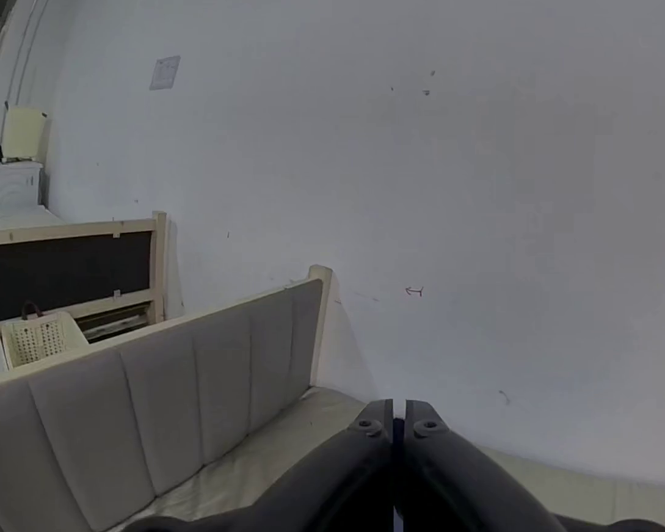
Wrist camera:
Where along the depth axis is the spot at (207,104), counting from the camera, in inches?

49.6 in.

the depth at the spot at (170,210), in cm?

144.1 cm.

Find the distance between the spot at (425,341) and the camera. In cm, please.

93.2 cm.

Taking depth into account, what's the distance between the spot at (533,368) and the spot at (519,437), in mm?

229 mm.

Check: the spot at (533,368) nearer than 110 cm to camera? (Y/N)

Y.

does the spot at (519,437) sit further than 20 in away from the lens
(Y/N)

Y.

